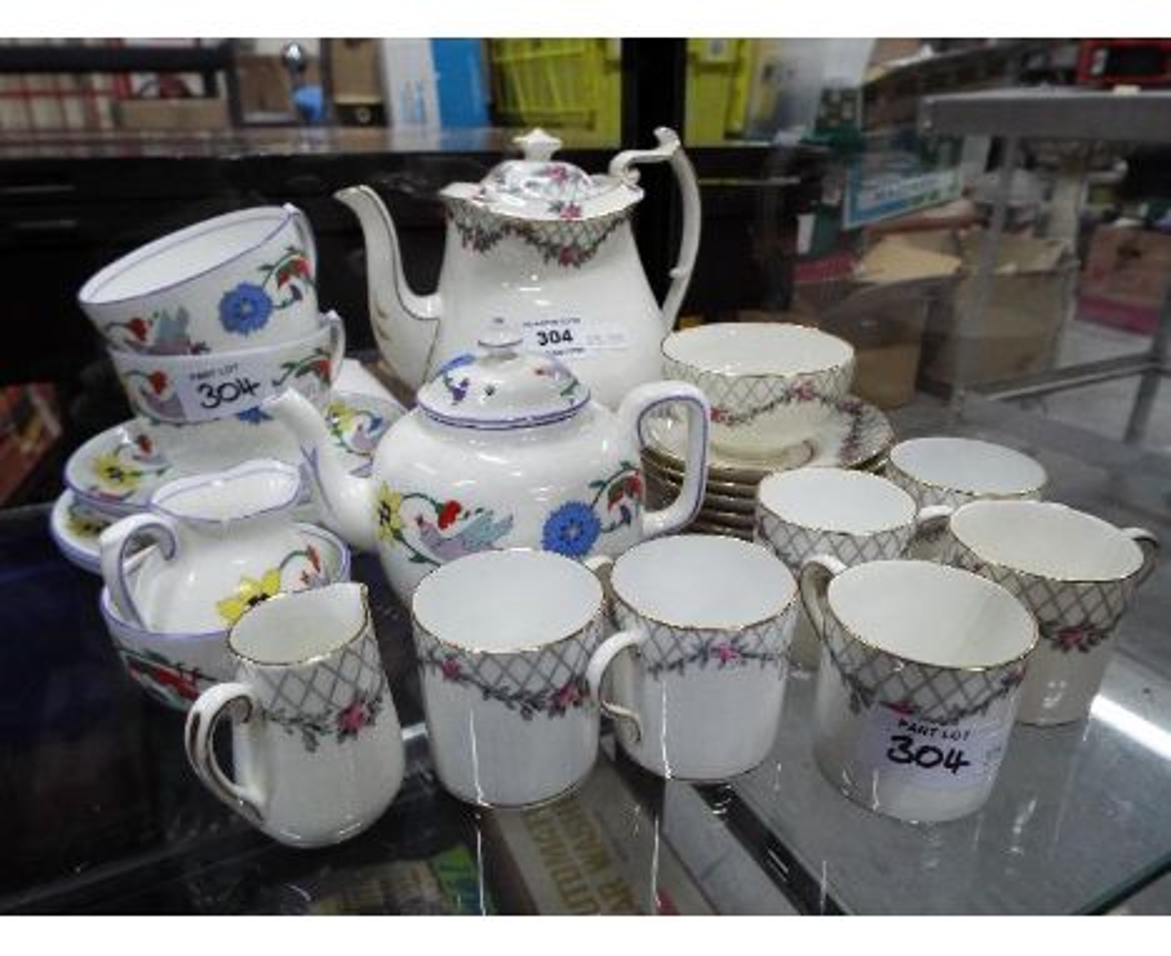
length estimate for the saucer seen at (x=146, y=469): 12.4 cm.
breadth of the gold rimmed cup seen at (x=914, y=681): 5.7 cm.
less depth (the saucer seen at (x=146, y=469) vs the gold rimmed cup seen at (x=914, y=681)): The gold rimmed cup.
